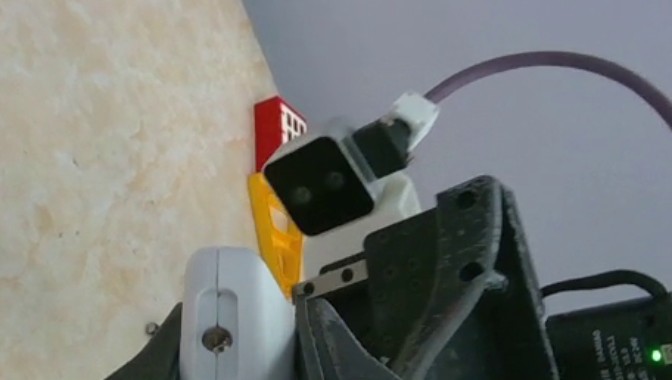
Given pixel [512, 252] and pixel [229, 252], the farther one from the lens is pixel [512, 252].
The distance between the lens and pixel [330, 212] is 29 centimetres.
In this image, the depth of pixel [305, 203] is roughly 29 centimetres.
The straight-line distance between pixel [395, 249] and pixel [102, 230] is 29 centimetres.
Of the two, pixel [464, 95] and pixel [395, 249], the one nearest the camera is pixel [395, 249].
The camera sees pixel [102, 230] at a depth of 46 centimetres.
